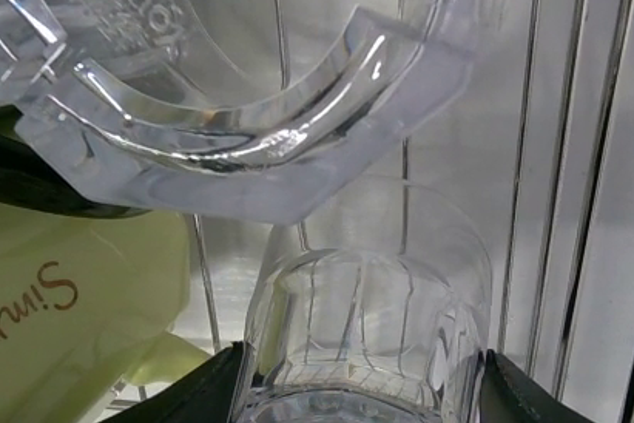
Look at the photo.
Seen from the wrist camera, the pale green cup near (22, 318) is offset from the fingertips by 0.064 metres left.
